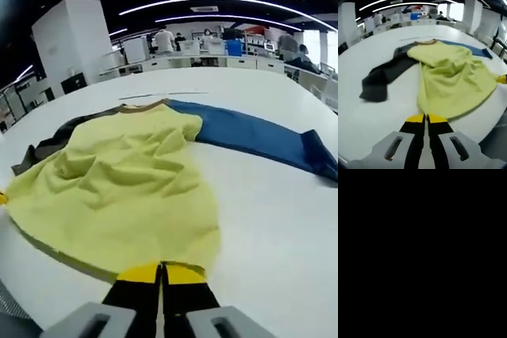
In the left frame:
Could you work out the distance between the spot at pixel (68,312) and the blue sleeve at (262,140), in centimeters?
32.9 centimeters
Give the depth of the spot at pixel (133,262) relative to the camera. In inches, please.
4.6 inches
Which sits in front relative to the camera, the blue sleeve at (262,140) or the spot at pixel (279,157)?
the spot at pixel (279,157)
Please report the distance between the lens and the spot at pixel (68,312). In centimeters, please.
8.8 centimeters
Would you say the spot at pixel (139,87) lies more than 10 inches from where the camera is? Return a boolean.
true
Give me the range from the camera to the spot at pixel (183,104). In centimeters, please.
38.1 centimeters
